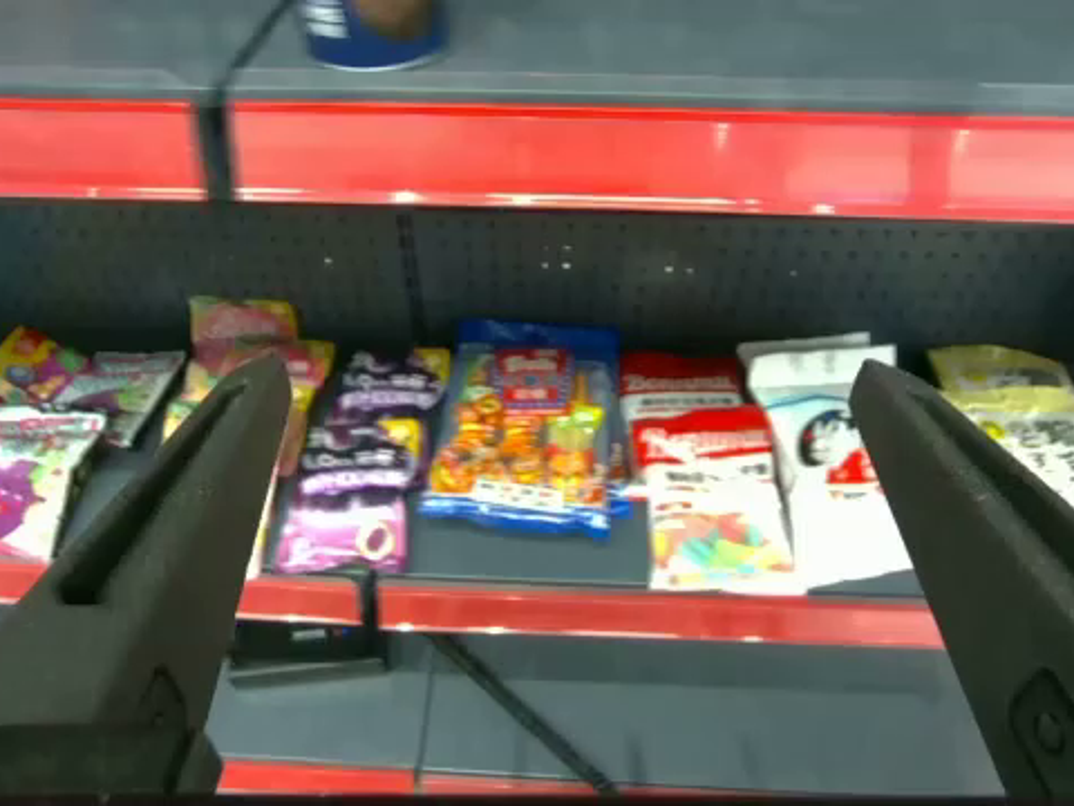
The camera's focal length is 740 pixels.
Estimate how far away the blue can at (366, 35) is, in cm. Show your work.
True span: about 6.0 cm
Edge pixels: (307, 35), (446, 35)
Span in pixels = 446 - 307 = 139 px
Distance = focal length * true span / span in pixels = 740 * 6.0 / 139 = 31.9 cm
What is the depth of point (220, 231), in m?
0.71
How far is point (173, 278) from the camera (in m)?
0.75
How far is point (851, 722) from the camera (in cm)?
89.9
